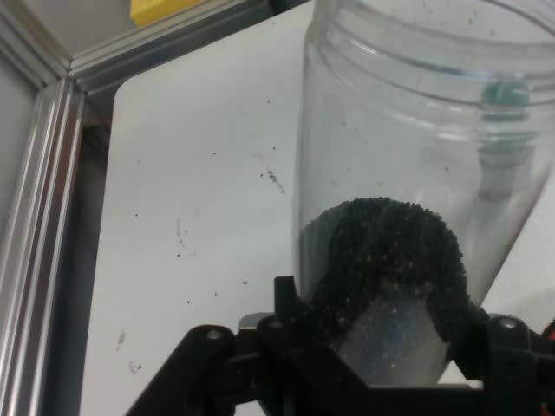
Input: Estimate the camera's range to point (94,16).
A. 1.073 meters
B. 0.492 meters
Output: A. 1.073 meters
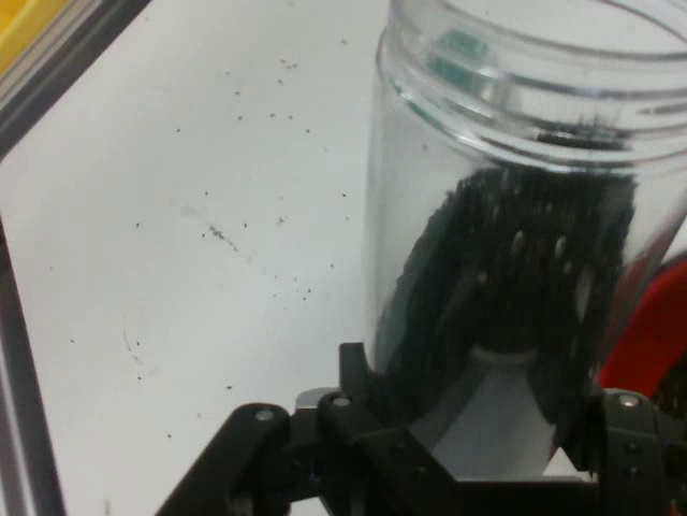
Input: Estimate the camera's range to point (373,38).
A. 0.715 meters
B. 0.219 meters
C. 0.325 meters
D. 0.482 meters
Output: D. 0.482 meters
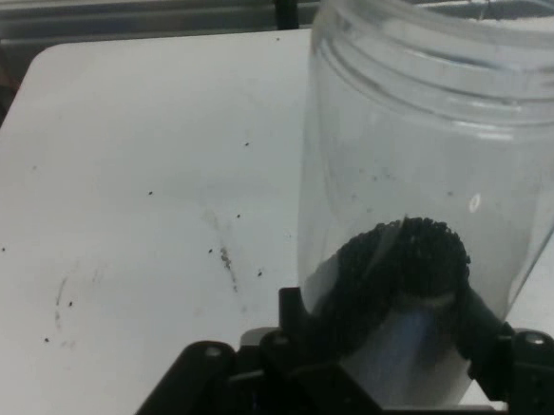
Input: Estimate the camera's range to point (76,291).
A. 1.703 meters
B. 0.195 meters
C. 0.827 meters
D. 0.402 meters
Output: D. 0.402 meters
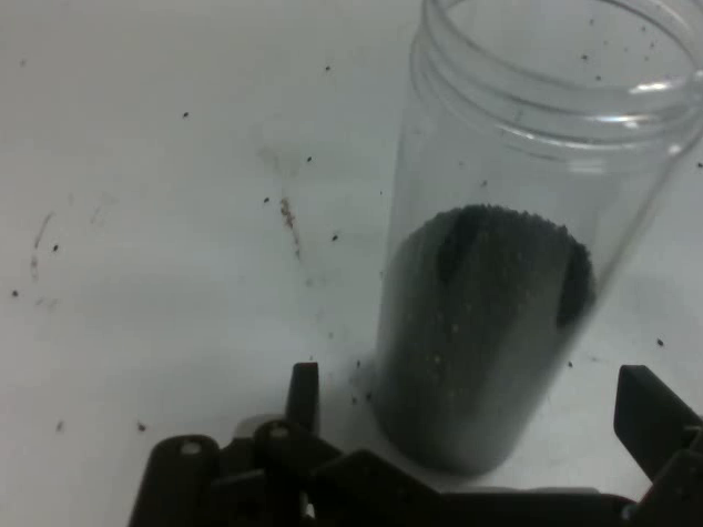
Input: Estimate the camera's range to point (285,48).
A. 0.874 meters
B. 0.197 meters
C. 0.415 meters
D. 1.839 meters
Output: C. 0.415 meters
